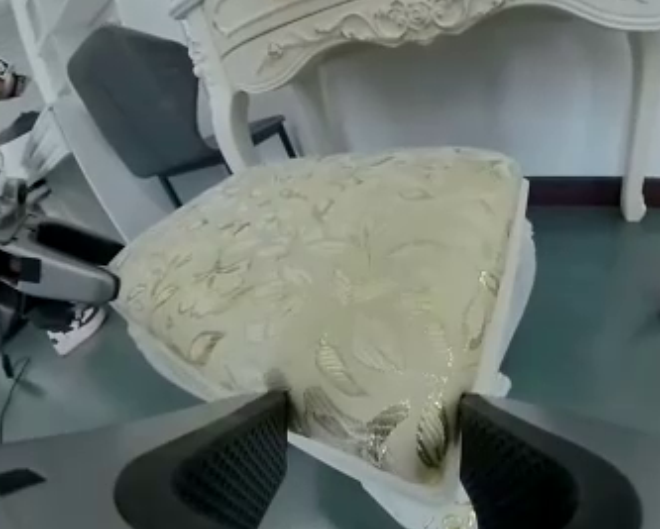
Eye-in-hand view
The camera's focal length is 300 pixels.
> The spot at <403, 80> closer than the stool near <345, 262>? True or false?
False
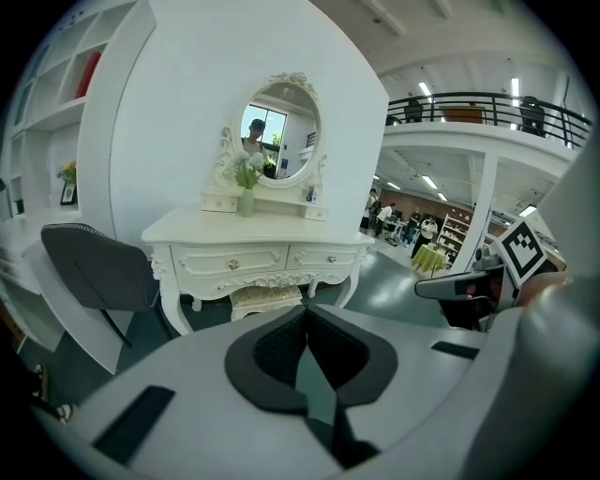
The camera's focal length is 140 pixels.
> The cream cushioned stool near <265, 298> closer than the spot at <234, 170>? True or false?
False
